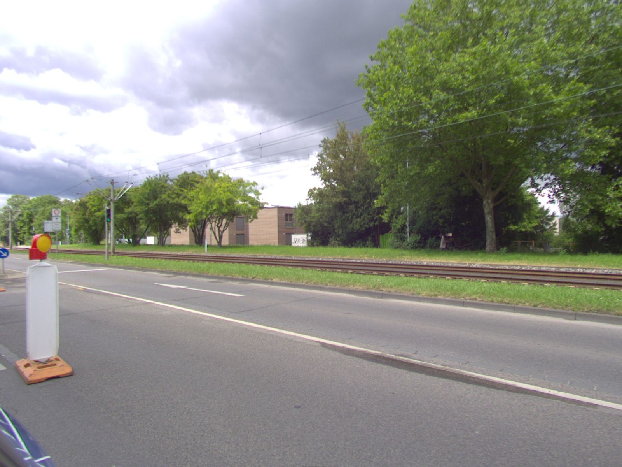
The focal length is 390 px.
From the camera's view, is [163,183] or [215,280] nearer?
[215,280]

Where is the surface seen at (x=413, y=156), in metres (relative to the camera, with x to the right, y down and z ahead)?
(5.81, -4.25, 21.84)

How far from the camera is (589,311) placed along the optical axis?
6773mm

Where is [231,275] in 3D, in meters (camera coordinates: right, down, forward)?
(-2.82, 1.44, 13.81)

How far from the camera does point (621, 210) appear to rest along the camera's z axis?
18723 millimetres

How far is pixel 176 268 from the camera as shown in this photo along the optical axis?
16.6 m

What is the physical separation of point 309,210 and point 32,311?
3487cm

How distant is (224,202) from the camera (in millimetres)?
35327

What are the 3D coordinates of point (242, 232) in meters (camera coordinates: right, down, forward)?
(-11.88, -0.22, 67.79)

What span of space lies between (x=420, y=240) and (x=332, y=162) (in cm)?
1062

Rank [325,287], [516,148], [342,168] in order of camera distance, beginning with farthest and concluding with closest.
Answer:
[342,168]
[516,148]
[325,287]

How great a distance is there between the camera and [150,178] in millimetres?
44624

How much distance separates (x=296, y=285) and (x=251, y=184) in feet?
94.3

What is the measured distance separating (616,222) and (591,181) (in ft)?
9.74

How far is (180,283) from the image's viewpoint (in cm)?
1297

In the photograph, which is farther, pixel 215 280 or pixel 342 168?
pixel 342 168

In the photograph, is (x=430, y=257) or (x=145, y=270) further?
(x=430, y=257)

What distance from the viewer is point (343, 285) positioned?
1062 centimetres

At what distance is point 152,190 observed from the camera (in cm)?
4298

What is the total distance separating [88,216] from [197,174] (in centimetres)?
2408

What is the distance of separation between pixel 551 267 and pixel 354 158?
82.7 feet

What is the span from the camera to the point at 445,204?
1104 inches

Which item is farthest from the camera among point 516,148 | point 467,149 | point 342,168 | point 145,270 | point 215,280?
point 342,168
